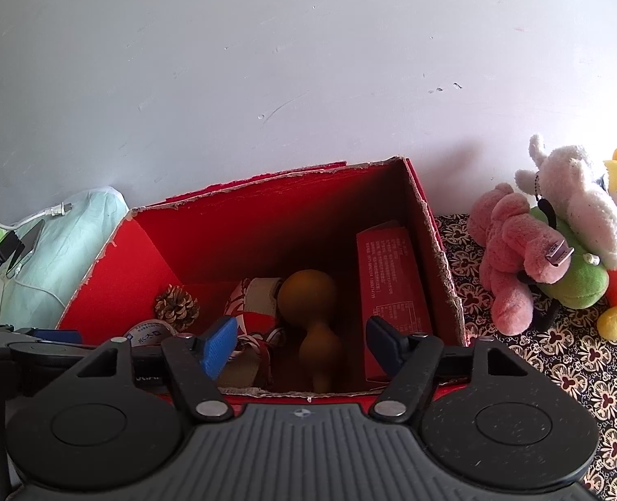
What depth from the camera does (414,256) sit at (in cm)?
24.0

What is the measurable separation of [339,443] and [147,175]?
478 mm

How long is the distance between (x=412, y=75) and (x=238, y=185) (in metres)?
0.23

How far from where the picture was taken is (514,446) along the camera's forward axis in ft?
0.12

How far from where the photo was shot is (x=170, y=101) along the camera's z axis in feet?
1.10

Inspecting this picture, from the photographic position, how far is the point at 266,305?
286 mm

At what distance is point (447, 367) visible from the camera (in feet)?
0.27

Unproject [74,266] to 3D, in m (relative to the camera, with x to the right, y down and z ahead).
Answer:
(-0.339, 0.024, 0.339)

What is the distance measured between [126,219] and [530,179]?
465 mm

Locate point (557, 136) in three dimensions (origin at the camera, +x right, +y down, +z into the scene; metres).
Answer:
(0.338, -0.154, 0.281)

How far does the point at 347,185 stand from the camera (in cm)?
26.9

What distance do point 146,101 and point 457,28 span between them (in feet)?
1.31

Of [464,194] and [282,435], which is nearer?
[282,435]

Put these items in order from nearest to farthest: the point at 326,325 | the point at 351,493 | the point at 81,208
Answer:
the point at 351,493
the point at 326,325
the point at 81,208

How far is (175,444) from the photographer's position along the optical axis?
1.71 inches

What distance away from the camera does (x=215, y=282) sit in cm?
38.1

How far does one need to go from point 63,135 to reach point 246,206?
0.42 meters

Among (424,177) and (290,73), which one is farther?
(424,177)

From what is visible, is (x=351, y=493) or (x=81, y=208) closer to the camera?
(x=351, y=493)

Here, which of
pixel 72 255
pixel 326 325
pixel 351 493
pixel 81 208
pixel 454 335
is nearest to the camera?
pixel 351 493

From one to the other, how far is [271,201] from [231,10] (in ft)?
0.76

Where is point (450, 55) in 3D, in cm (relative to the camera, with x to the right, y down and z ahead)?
(15.8, -21.6, 25.5)

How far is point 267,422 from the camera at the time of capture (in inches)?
2.06
